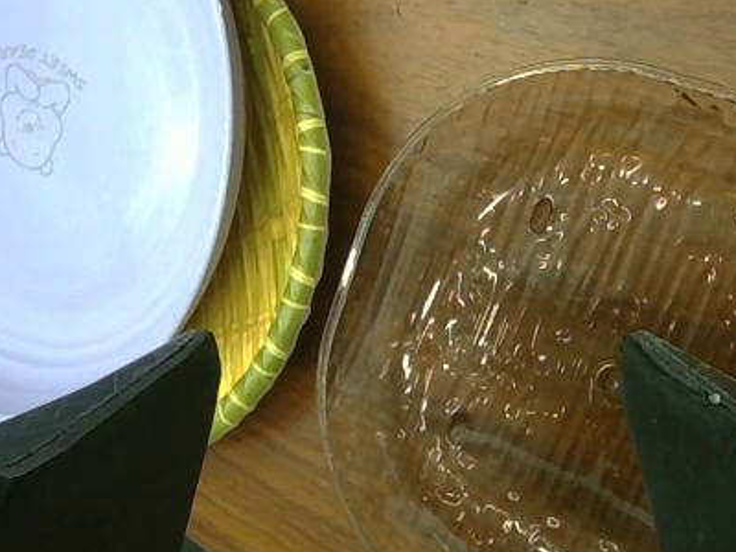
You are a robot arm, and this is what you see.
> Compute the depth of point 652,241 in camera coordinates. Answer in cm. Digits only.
16.8
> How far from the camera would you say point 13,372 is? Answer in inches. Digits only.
9.8
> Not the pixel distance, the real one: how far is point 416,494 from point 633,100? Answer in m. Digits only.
0.120
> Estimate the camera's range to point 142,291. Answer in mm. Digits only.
228
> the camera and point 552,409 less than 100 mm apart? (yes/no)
no
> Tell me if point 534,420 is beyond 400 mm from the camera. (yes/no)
no
